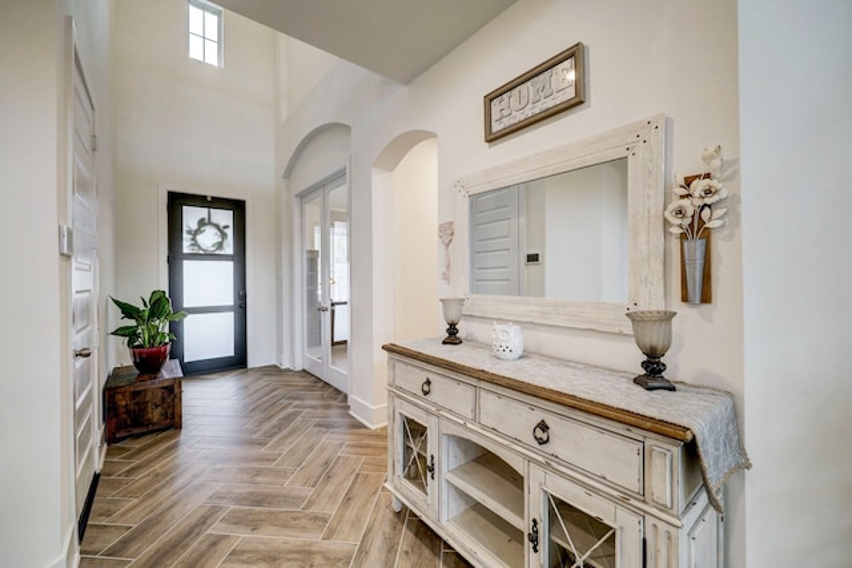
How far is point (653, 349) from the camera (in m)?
1.121
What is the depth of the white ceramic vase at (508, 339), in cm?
157.6
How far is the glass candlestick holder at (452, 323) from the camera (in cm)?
194.6
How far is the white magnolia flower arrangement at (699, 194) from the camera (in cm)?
113.5
